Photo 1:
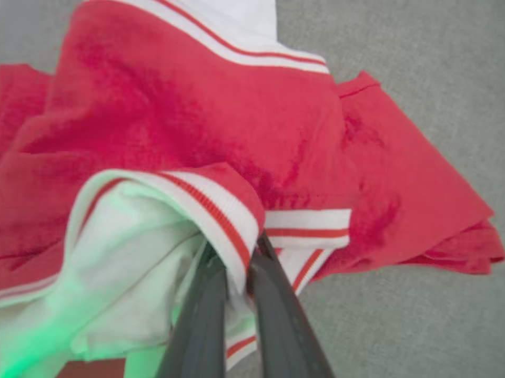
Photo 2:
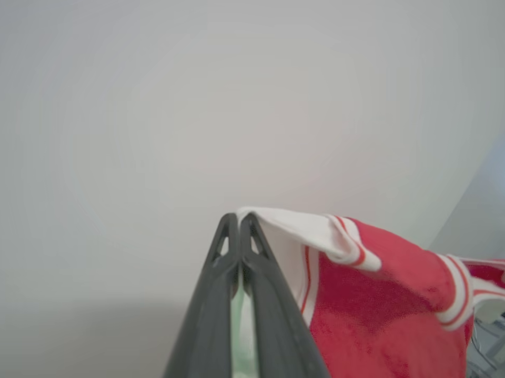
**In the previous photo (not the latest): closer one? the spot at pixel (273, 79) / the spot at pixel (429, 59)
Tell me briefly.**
That would be the spot at pixel (273, 79).

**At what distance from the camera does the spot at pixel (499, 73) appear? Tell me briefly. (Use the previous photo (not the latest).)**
Its depth is about 0.187 metres.

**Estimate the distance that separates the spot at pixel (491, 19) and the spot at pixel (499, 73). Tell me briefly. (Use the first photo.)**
Close to 0.050 metres.

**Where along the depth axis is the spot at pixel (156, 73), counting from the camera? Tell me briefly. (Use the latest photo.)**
Close to 0.199 metres.

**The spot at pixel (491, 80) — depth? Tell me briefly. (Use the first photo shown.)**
0.184 metres.

